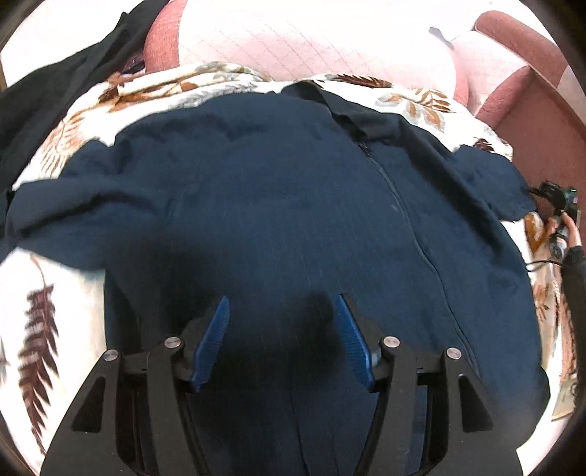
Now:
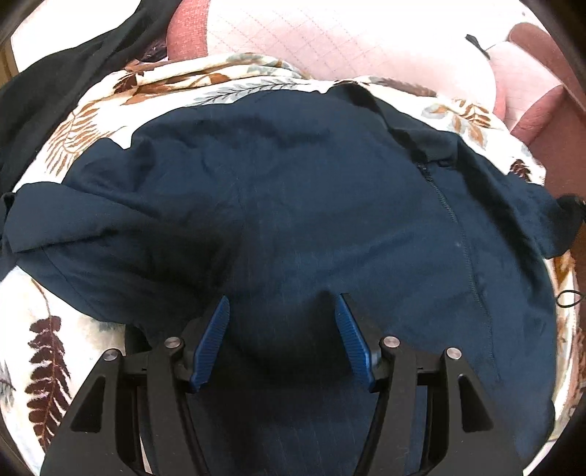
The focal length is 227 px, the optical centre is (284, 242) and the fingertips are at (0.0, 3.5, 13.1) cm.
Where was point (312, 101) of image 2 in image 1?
[263, 98]
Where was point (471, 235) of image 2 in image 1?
[410, 199]
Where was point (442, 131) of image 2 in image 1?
[384, 113]
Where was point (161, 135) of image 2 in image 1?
[138, 134]
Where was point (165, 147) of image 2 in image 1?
[141, 142]
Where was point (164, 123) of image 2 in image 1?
[140, 125]
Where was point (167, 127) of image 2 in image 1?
[142, 127]
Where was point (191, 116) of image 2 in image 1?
[162, 118]
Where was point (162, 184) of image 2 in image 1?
[138, 172]
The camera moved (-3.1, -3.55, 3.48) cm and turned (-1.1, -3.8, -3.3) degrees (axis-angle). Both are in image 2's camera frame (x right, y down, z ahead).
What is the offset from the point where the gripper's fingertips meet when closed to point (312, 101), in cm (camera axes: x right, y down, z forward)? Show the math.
In image 1: (263, 98)
Lens distortion: too large to triangulate
Depth ≈ 18.9 cm
Right of the camera ≈ 2.7 cm
Down from the camera ≈ -13.7 cm
Offset = (right, down, depth) − fingertips = (2.7, -13.7, 18.9) − (0.0, 3.5, 13.1) = (2.7, -17.2, 5.8) cm
Between the fingers? no
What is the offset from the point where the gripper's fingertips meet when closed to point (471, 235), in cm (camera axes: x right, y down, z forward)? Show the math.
In image 1: (410, 199)
Lens distortion: too large to triangulate
Depth ≈ 15.3 cm
Right of the camera ≈ 17.0 cm
Down from the camera ≈ -0.6 cm
Offset = (right, down, depth) − fingertips = (17.0, -0.6, 15.3) − (0.0, 3.5, 13.1) = (17.0, -4.1, 2.2) cm
Between the fingers? no
